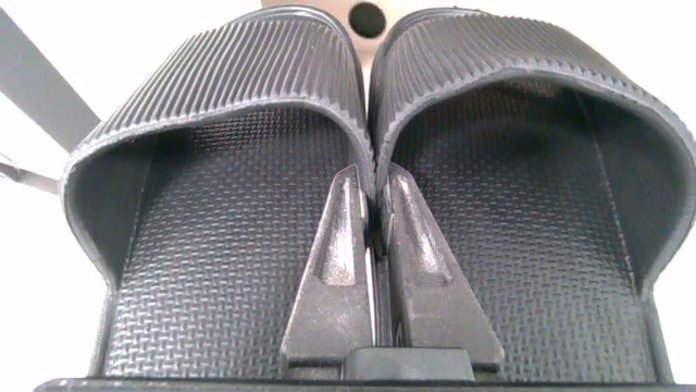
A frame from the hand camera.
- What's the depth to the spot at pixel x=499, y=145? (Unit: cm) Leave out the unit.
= 16.8
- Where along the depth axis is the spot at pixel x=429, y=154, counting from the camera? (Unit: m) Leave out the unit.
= 0.166
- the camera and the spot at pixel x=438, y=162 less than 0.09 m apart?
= no
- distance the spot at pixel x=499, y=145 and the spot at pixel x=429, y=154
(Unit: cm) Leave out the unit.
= 3.5
